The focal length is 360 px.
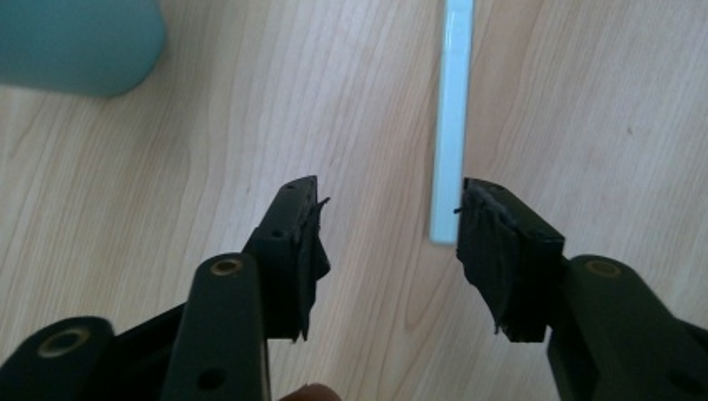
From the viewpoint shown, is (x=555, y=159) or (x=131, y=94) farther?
(x=131, y=94)

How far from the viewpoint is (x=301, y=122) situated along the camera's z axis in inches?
6.83

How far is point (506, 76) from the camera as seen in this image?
16.2 centimetres

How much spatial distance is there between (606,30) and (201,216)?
0.676 feet

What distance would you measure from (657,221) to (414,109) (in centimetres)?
11.8

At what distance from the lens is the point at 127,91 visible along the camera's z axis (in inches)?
7.13

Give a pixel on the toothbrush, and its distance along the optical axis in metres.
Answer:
(451, 117), 0.162 metres

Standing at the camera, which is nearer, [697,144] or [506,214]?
[506,214]

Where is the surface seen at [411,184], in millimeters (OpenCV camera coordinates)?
(28, -7, 169)

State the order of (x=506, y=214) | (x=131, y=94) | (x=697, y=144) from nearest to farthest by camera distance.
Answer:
(x=506, y=214)
(x=697, y=144)
(x=131, y=94)

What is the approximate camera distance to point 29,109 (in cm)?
19.0

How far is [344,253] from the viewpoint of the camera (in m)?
0.175

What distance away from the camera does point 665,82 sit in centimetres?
15.5

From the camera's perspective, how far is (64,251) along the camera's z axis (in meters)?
0.193

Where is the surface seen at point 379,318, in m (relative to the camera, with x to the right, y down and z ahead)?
(0.013, 0.058, 0.175)

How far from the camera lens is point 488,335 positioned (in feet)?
0.556

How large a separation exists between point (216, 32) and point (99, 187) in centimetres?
10.1

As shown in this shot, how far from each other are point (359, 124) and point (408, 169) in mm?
31
